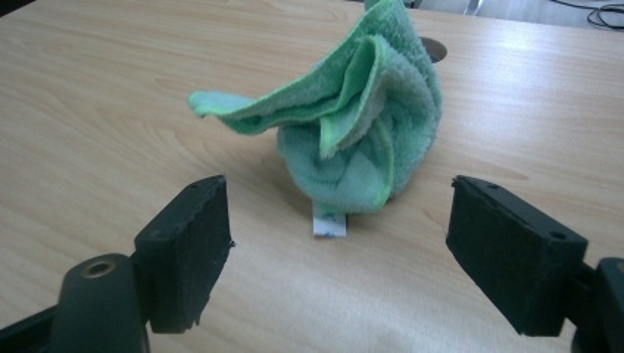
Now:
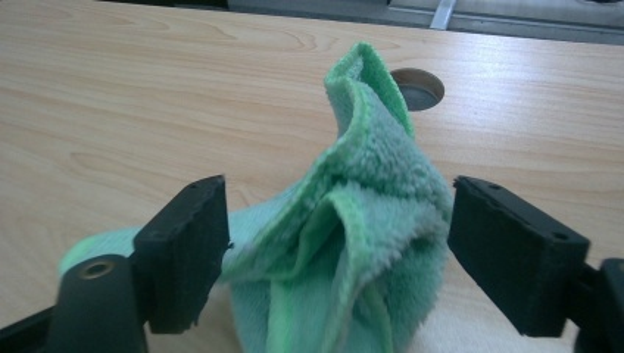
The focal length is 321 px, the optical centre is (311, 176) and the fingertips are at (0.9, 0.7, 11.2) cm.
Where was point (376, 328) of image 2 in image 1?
[384, 166]
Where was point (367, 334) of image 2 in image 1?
[377, 171]
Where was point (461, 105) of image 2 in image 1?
[465, 63]
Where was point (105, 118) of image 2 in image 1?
[180, 58]
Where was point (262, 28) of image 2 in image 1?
[305, 5]
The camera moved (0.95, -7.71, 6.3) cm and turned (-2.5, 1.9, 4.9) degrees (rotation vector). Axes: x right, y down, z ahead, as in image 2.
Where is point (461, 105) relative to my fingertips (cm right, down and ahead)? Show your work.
In image 1: (465, 63)
Lens distortion: small
Corrected for the turn = (465, 63) rotated by (2.5, -1.9, -4.9) degrees = (444, 36)
Parallax in y = 36 - 105 = -69 px
Pixels from centre = 36 - 176 = -140 px
Depth = (focal length * move down - pixels from centre * move ahead) / parallax = (321 * (-7.71) - (-140) * 6.3) / (-69) = (-2474.91 - (-882)) / (-69) = -1592.91 / (-69) = 23.1 cm
Right of the camera = (x - centre x) * depth / focal length = (461 - 311) * 23.1 / 321 = 10.8 cm
Down from the camera = (y - centre y) * depth / focal length = (105 - 176) * 23.1 / 321 = -5.1 cm
Offset = (right, down, depth) - fingertips = (10.8, -5.1, 23.1) - (0.9, 0.7, 11.2) = (9.9, -5.8, 11.9) cm
Between the fingers? no
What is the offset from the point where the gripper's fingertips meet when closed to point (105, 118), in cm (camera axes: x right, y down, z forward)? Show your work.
In image 1: (180, 58)
Lens distortion: small
Corrected for the turn = (180, 58) rotated by (2.5, -1.9, -4.9) degrees = (155, 52)
Parallax in y = 52 - 118 = -66 px
Pixels from centre = 52 - 176 = -124 px
Depth = (focal length * move down - pixels from centre * move ahead) / parallax = (321 * (-7.71) - (-124) * 6.3) / (-66) = (-2474.91 - (-781.2)) / (-66) = -1693.71 / (-66) = 25.7 cm
Right of the camera ≈ -16.7 cm
Down from the camera ≈ -4.7 cm
Offset = (right, down, depth) - fingertips = (-16.7, -4.7, 25.7) - (0.9, 0.7, 11.2) = (-17.6, -5.4, 14.5) cm
Between the fingers? no
